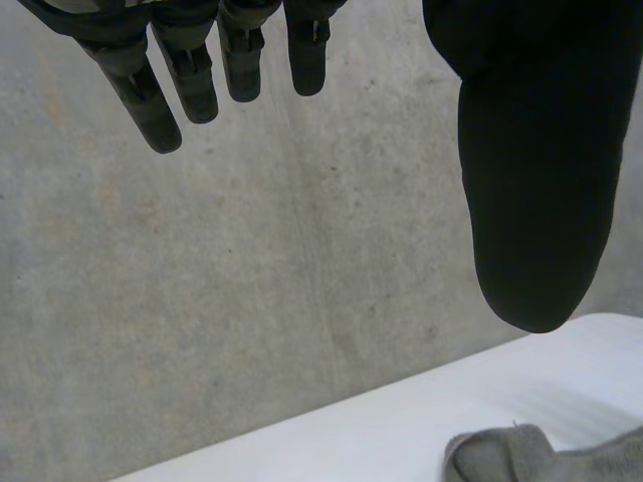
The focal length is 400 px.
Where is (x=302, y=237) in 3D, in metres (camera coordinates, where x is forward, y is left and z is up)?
(0.709, 0.035, 0.012)

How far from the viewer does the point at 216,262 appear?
666 millimetres

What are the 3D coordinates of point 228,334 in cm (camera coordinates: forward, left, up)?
(67.4, 16.1, -15.5)

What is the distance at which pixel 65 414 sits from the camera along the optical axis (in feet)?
1.986

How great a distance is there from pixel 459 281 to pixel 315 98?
1.502ft

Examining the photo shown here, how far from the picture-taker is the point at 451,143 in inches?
31.19

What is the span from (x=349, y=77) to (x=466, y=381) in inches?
23.88

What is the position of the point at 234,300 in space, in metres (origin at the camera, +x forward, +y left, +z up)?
(0.676, 0.150, -0.097)

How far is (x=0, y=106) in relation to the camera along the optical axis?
573 mm

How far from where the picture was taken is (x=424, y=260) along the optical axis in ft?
2.562

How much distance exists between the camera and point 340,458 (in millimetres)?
600

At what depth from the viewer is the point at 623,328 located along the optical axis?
0.816 m

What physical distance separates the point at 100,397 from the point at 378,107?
68.9 centimetres

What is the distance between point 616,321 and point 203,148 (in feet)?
3.028

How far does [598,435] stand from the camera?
22.44 inches

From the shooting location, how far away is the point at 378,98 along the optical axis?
745 mm

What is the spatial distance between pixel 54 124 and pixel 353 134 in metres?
0.484

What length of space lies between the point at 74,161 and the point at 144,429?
1.447 feet
